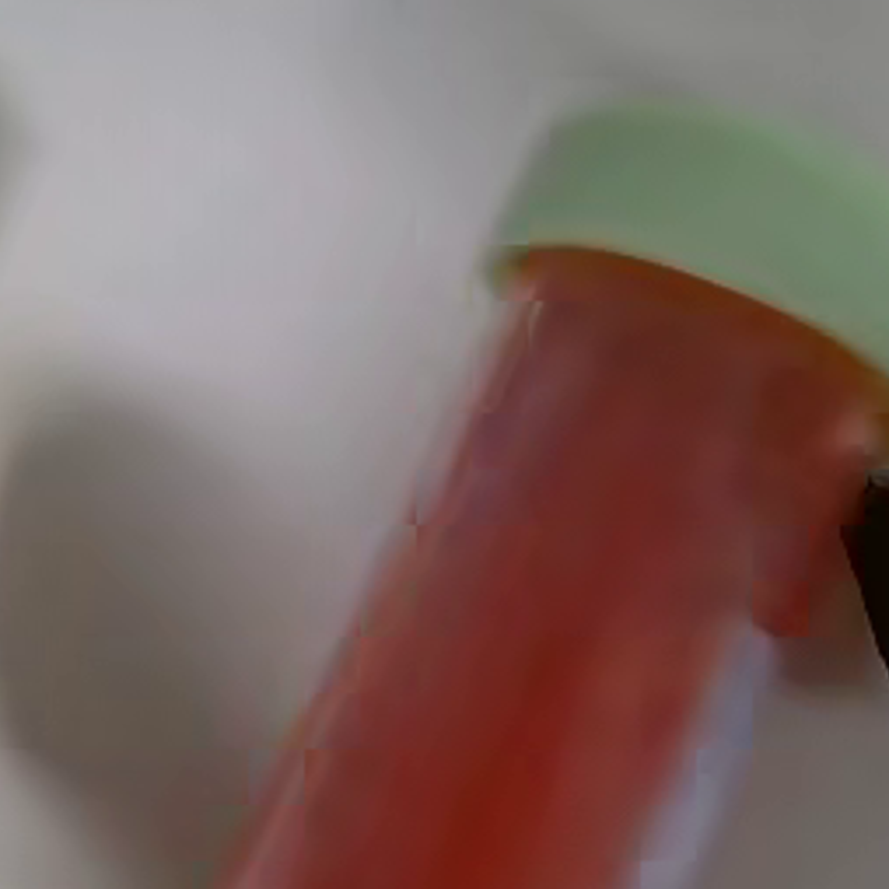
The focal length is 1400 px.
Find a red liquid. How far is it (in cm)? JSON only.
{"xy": [642, 502], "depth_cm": 9.3}
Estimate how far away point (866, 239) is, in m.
0.095
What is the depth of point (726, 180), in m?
0.094
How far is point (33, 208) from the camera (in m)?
0.127
